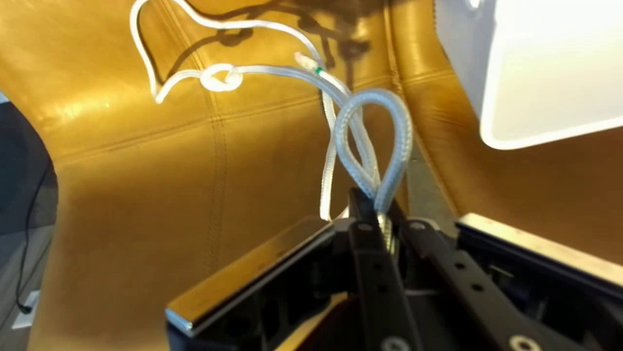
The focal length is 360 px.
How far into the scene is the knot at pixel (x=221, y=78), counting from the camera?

~390 mm

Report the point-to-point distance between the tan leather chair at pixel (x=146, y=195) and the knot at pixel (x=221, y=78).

~154 mm

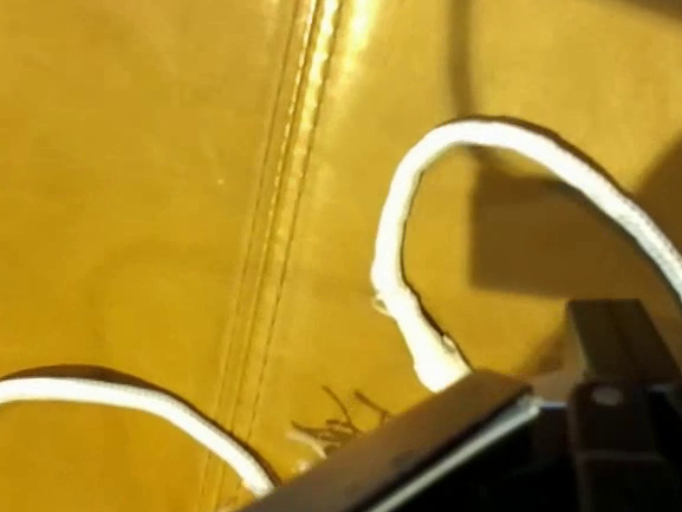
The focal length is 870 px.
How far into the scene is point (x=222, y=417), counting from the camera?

~279 mm

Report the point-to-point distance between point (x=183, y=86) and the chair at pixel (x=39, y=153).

~52 mm

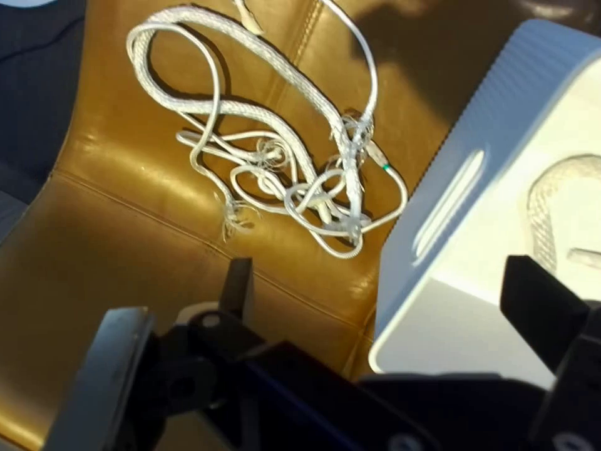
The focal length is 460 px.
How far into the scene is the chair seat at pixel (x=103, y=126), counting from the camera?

~528 mm

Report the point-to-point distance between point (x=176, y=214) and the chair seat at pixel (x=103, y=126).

~130 mm

